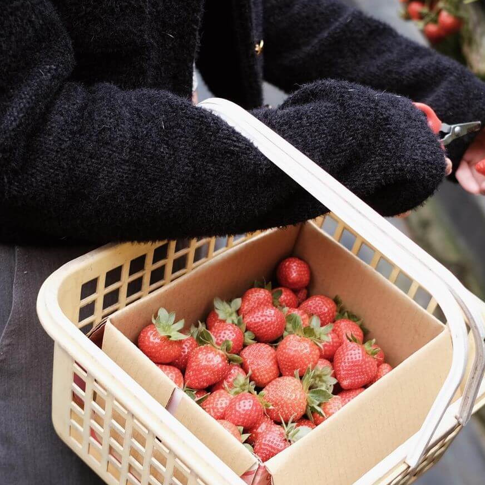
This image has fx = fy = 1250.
Width of the ripe red strawberry at pixel <354, 365> please.
A) 38 mm B) 64 mm C) 186 mm D) 109 mm

A

So how far away from us is the ripe red strawberry at pixel <354, 365> in this picture?
A) 761 mm B) 1111 mm

B

Tell me which of the cream plastic basket at pixel <184, 463> and the small pruning shears at pixel <445, 127> sits nearer to the lens.
A) the small pruning shears B) the cream plastic basket

B

Let me know the depth of the cardboard box insert at pixel <339, 431>.
A) 997 mm B) 3833 mm C) 1955 mm D) 508 mm

A

